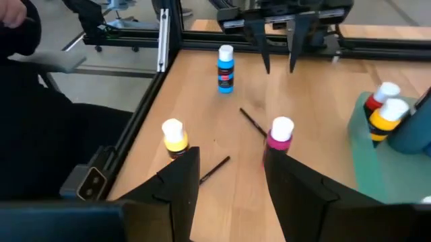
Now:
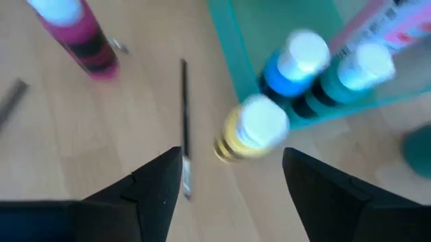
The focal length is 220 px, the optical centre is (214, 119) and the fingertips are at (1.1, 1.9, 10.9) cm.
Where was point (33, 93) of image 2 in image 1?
[231, 163]
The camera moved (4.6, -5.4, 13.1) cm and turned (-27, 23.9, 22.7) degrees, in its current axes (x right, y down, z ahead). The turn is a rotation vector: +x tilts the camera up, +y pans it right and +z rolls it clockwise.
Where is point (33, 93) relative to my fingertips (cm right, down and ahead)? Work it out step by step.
Match in image 1: (231, 163)
Lens distortion: small
With the camera's turn undone = (231, 163) rotated by (27, -23.9, -22.7) degrees = (132, 67)
Parallax in x = 132 - 33 = 99 px
Pixels from centre = 132 - 214 = -82 px
Depth = (focal length * move right - pixels from centre * move ahead) / parallax = (220 * 4.6 - (-82) * 13.1) / 99 = (1012 - (-1074.2)) / 99 = 2086.2 / 99 = 21.1 cm
Right of the camera ≈ -17.6 cm
Down from the camera ≈ -2.5 cm
From the fingertips = (right, down, depth) - fingertips = (-17.6, -2.5, 21.1) - (1.1, 1.9, 10.9) = (-18.7, -4.4, 10.2) cm
If I closed now, would that point be between the fingertips? no
